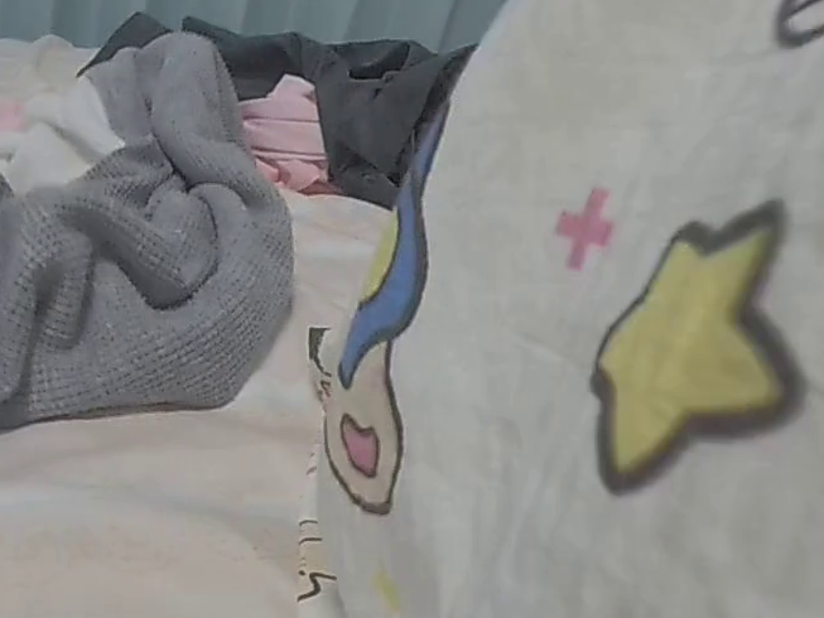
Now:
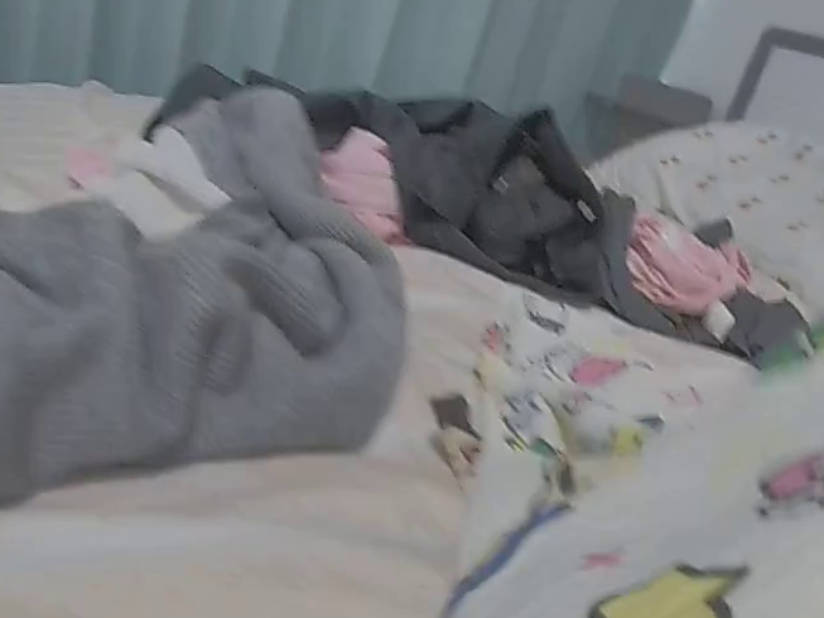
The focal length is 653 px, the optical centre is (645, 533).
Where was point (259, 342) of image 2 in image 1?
[101, 293]
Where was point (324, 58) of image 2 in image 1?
[294, 12]
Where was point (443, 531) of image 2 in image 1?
[279, 494]
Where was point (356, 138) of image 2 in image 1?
[286, 84]
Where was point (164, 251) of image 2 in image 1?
[17, 203]
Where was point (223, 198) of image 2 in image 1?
[118, 145]
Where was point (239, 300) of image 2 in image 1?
[78, 250]
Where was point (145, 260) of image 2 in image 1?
[1, 213]
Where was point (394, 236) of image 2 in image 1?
[317, 184]
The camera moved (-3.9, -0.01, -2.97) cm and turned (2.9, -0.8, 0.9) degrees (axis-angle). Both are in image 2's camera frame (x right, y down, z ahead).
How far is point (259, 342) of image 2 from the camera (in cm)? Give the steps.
Same point in image 1: (101, 293)
Lens distortion: too large to triangulate
Estimated depth ≈ 19.8 cm
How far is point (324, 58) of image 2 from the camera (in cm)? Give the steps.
Same point in image 1: (294, 12)
Lens distortion: too large to triangulate
Estimated depth ≈ 102.5 cm
